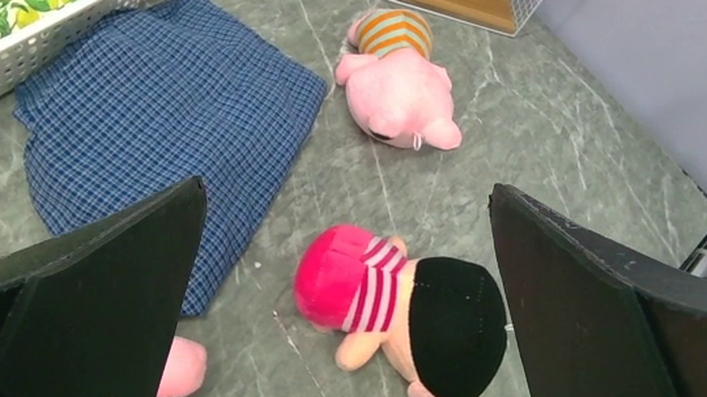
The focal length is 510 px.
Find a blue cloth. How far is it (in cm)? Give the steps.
Location: (173, 93)
Opposite edges: (48, 66), (271, 202)
Apparent size = √((271 - 48)² + (202 - 66)²) = 261 px
Real size ≈ 22.2 cm
Distance from the camera = focal length · real size / apparent size = 510 · 22.2 / 261 = 43.4 cm
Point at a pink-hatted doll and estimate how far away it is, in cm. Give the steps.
Location: (430, 311)
Opposite edges: (295, 284), (502, 356)
Apparent size = √((502 - 295)² + (356 - 284)²) = 219 px
Real size ≈ 17.0 cm
Distance from the camera = focal length · real size / apparent size = 510 · 17.0 / 219 = 39.6 cm
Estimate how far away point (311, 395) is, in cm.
39.9
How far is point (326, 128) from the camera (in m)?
0.545
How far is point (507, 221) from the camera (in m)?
0.129
